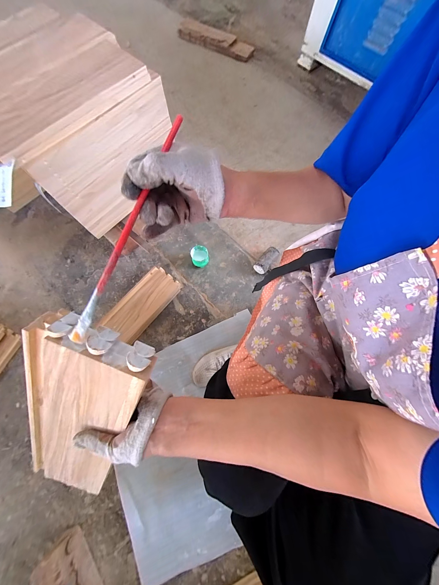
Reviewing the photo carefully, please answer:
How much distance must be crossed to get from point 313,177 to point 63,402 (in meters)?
0.42

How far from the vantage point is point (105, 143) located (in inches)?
20.32

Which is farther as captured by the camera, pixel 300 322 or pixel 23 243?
pixel 23 243

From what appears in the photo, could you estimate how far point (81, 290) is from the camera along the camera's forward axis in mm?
789

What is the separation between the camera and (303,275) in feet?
1.22

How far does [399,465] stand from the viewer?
0.560 feet

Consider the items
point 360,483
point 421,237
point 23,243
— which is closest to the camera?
point 421,237

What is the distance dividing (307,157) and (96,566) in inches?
62.81

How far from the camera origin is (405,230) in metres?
0.18

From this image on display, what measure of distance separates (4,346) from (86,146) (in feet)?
2.34

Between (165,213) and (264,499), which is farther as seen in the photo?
(264,499)

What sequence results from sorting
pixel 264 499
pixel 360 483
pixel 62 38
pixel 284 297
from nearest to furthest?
pixel 360 483 → pixel 264 499 → pixel 284 297 → pixel 62 38

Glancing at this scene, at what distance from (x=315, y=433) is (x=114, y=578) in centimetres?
79.1

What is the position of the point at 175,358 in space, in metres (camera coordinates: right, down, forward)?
(-0.148, 0.223, 0.704)

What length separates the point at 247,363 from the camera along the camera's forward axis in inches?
12.62

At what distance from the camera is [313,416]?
22.6 cm

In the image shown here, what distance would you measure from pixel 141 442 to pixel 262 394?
15.4 cm

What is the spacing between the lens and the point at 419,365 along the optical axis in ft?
0.50

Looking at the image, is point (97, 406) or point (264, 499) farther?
point (264, 499)

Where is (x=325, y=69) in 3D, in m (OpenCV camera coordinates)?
(0.581, -1.221, 1.136)

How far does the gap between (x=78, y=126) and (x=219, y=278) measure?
1.811ft

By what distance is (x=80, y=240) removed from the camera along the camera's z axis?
83.9cm

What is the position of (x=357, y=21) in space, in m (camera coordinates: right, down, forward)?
(0.580, -1.134, 0.871)
